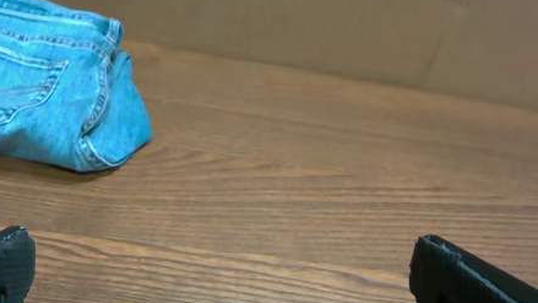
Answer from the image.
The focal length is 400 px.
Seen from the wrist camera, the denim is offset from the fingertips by twenty centimetres left.
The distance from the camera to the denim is thirty-seven centimetres.
